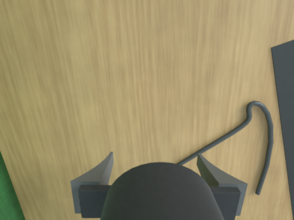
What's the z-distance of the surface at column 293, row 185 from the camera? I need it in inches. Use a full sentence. The surface at column 293, row 185 is at a depth of 10.1 inches.
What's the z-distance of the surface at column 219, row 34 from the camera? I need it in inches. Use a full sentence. The surface at column 219, row 34 is at a depth of 7.7 inches.
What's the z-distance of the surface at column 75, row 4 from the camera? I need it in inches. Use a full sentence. The surface at column 75, row 4 is at a depth of 7.4 inches.
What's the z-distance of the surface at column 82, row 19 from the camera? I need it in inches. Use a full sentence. The surface at column 82, row 19 is at a depth of 7.5 inches.
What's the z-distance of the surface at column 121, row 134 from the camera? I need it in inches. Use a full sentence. The surface at column 121, row 134 is at a depth of 9.3 inches.
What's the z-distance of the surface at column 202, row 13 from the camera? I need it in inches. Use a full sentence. The surface at column 202, row 13 is at a depth of 7.4 inches.
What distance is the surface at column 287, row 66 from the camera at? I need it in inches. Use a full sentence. The range from the camera to the surface at column 287, row 66 is 8.0 inches.
